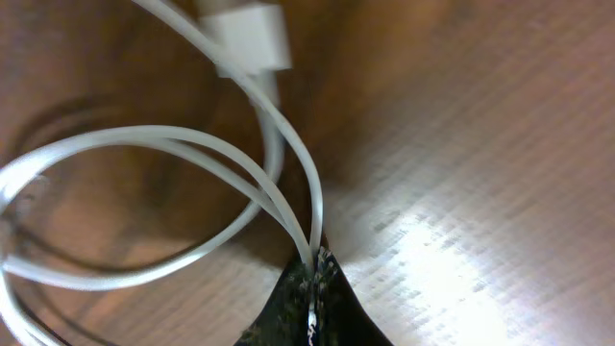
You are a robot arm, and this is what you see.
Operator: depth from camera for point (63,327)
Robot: approx. 108mm
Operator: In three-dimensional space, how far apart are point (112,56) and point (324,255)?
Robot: approx. 76mm
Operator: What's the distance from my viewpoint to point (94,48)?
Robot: approx. 75mm
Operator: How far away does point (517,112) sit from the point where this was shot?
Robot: approx. 77mm
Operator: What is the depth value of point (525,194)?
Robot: approx. 85mm
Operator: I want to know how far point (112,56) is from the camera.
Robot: approx. 75mm
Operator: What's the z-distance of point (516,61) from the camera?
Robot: approx. 73mm
